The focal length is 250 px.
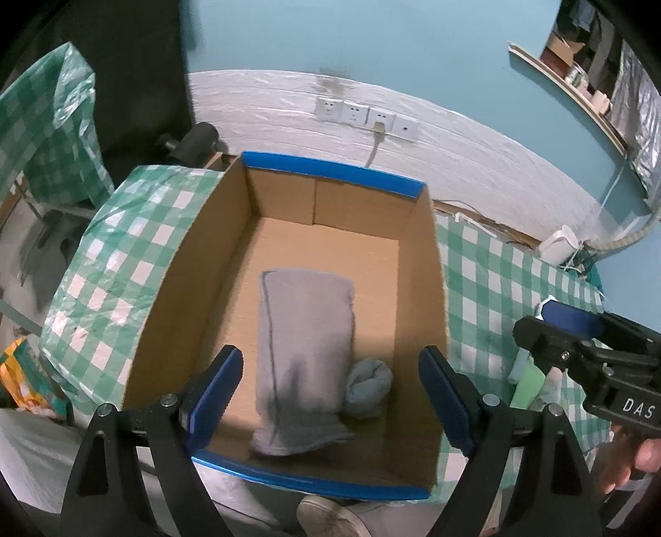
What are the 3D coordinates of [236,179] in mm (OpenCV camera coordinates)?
(-110, -119, 274)

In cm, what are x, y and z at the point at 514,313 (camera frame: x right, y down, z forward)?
(30.6, 5.8, 33.6)

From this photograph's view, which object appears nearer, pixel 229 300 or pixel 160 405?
pixel 160 405

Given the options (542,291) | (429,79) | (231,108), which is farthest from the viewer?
(231,108)

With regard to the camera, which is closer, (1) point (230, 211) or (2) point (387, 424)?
(2) point (387, 424)

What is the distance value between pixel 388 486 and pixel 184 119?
1.107 m

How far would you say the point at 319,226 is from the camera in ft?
1.176

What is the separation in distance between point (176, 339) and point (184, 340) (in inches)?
0.65

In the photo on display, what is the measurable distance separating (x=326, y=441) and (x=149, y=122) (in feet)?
3.062

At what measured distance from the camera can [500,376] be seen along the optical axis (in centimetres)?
28.1

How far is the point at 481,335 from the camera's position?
303mm

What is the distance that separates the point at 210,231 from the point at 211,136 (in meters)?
0.751

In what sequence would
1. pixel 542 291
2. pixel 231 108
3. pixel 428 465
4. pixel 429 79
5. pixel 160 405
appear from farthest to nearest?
pixel 231 108 > pixel 429 79 > pixel 542 291 > pixel 428 465 > pixel 160 405

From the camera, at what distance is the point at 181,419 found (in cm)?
6.0

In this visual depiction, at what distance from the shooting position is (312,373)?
8.25 inches

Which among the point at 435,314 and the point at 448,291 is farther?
the point at 448,291

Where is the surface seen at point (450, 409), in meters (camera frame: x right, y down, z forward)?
(0.043, 0.046, 0.073)

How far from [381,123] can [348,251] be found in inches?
24.22

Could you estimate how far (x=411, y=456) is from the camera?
6.48 inches

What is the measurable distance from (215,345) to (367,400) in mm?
173

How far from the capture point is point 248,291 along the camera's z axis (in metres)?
0.299

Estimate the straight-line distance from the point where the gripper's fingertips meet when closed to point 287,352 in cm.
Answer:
11.0

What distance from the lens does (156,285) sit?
29.1cm

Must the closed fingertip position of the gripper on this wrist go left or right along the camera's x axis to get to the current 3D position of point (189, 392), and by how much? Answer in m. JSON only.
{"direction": "left", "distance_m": 0.047}

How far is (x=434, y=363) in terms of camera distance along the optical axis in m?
0.094

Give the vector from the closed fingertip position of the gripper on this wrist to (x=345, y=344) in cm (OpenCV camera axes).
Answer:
(1.5, 2.8, 10.3)

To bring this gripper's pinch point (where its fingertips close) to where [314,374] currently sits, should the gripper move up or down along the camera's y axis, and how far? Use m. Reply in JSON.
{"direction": "down", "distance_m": 0.048}
